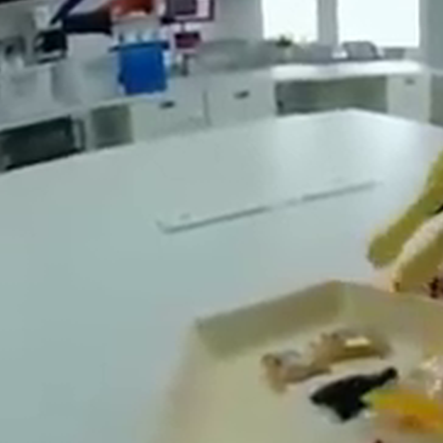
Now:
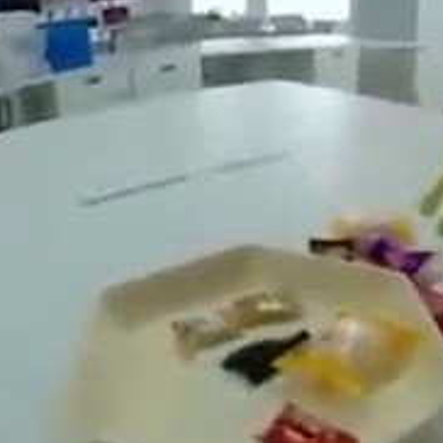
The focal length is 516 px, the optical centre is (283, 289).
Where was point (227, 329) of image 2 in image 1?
[317, 364]
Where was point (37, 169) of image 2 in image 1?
[117, 193]
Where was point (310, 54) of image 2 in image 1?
[382, 81]
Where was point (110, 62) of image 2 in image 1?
[184, 86]
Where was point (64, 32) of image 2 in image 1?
[137, 56]
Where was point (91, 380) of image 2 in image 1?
[182, 411]
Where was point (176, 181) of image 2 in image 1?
[258, 211]
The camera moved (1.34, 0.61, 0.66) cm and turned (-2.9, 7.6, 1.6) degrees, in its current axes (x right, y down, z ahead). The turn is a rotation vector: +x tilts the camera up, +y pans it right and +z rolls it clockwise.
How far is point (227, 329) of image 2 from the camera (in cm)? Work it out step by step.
Match in image 1: (317, 364)
Lens distortion: small
With the camera's turn undone = (317, 364) rotated by (2.9, -7.6, -1.6) degrees = (250, 337)
Disparity in x = 250 - 227 = 23 px
Pixels from centre = 250 - 283 = -33 px
Depth = (focal length * move right - pixels from centre * move ahead) / disparity = (516 * 1.34 - (-33) * 0.66) / 23 = (691.44 - (-21.78)) / 23 = 713.22 / 23 = 31.0 cm
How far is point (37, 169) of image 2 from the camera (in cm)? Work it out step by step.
Match in image 1: (117, 193)
Lens distortion: too large to triangulate
Depth ~ 68.5 cm
